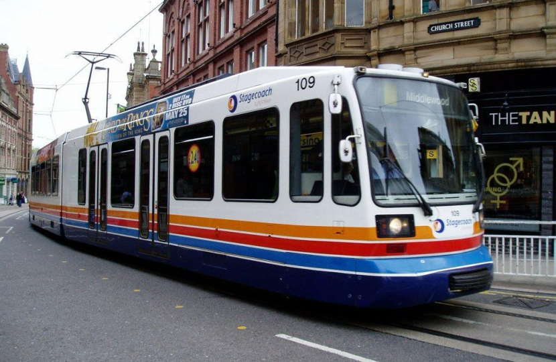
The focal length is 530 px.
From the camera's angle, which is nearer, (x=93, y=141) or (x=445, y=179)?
(x=445, y=179)

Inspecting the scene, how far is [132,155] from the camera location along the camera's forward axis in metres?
10.8

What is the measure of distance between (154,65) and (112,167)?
136 feet

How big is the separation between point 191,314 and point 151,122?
4540 millimetres

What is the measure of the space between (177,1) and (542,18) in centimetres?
2519

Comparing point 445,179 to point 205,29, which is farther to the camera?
point 205,29

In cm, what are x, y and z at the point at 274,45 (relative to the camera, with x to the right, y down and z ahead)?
(-11, -512, 2016)

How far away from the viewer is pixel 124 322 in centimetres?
649

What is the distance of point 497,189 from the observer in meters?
14.1

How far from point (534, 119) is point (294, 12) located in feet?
28.6

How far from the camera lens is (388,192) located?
588 cm

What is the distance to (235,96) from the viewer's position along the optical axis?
7.85 metres

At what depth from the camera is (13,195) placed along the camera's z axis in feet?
249

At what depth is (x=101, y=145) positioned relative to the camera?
12555 mm

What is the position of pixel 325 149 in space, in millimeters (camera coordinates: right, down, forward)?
(546, -360, 6176)

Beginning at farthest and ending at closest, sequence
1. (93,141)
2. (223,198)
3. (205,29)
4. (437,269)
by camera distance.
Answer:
(205,29) > (93,141) > (223,198) > (437,269)

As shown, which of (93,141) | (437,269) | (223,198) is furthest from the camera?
(93,141)

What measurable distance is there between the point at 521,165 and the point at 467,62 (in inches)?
120

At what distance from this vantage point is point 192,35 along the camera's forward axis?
30531 millimetres

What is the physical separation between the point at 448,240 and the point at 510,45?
9.33 metres

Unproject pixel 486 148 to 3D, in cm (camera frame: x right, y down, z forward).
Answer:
(552, -86, 1414)

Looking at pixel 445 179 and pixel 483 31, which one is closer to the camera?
pixel 445 179

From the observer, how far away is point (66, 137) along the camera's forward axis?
15.3 metres
